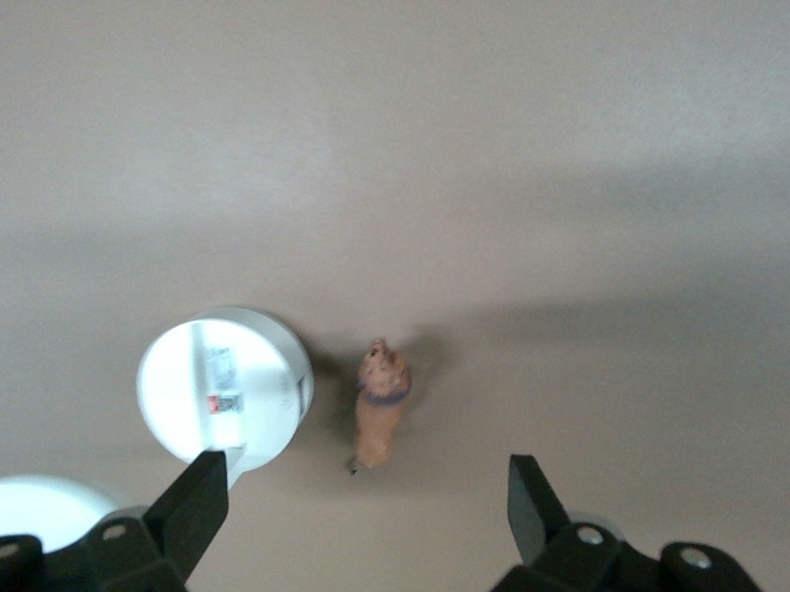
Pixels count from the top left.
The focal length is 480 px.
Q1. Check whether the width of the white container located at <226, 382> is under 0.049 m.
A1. No.

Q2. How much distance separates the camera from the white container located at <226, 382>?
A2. Roughly 0.342 m.

